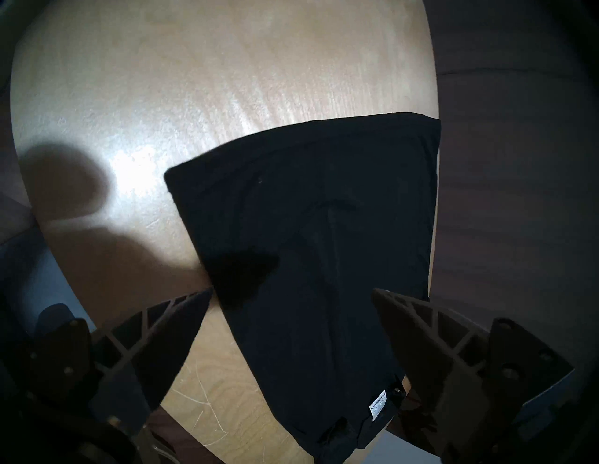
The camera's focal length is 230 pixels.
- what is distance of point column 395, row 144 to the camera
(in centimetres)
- About 29.5 centimetres.
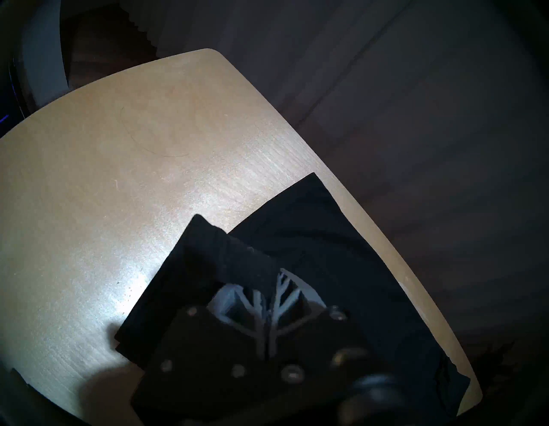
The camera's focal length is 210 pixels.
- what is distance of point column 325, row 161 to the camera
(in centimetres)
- About 94.7 centimetres.
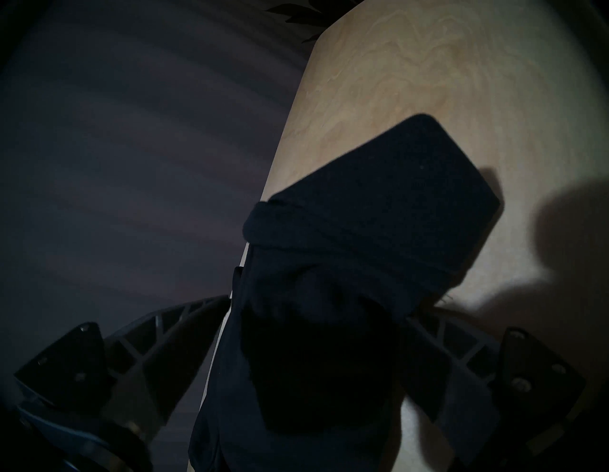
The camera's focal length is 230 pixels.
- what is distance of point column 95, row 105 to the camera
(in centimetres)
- About 53.3 centimetres.
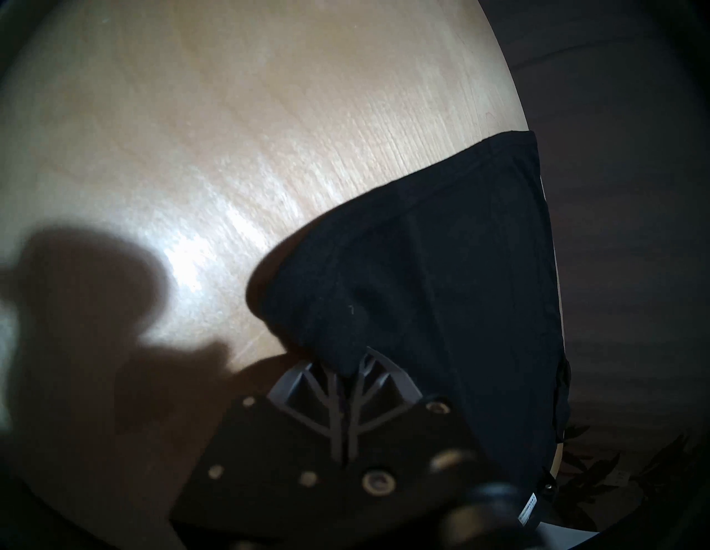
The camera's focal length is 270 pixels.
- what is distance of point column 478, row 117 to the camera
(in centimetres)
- About 23.7 centimetres.
